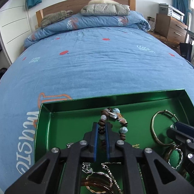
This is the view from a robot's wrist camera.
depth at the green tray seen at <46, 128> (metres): 0.14
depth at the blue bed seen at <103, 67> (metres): 0.25
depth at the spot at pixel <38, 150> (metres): 0.10
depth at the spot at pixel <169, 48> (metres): 0.44
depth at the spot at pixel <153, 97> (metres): 0.15
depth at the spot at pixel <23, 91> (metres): 0.22
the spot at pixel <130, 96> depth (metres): 0.14
